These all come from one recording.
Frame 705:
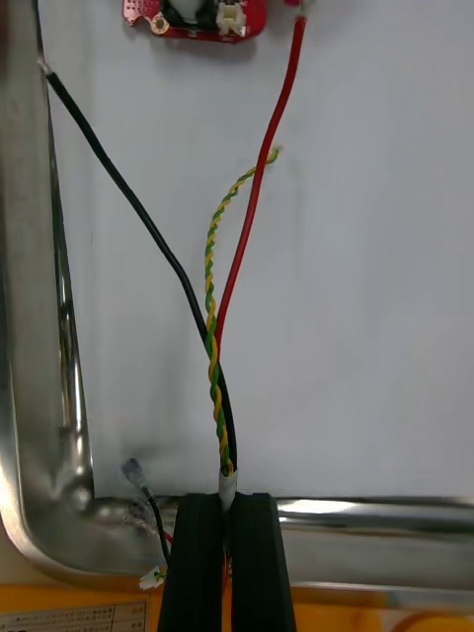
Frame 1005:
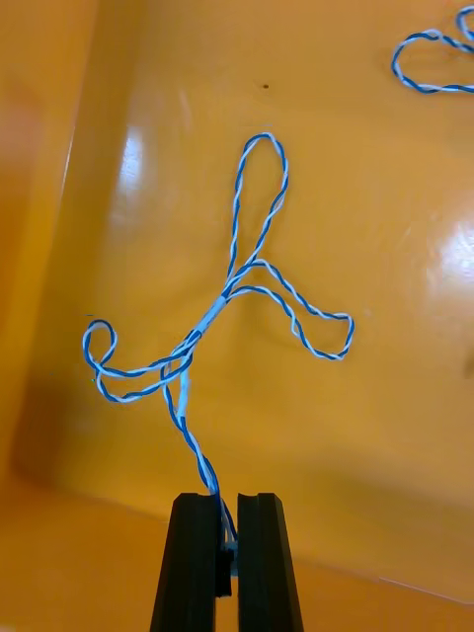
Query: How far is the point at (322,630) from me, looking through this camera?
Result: Around 6.1 inches.
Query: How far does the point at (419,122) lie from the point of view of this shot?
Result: Around 6.1 inches.
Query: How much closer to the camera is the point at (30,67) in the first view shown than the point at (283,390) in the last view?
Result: 1.6 inches.
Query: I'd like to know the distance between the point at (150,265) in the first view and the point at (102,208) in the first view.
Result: Around 1.2 inches.
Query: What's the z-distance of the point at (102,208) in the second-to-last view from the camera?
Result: Around 6.1 inches.
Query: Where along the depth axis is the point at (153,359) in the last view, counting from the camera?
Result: Around 7.0 inches.
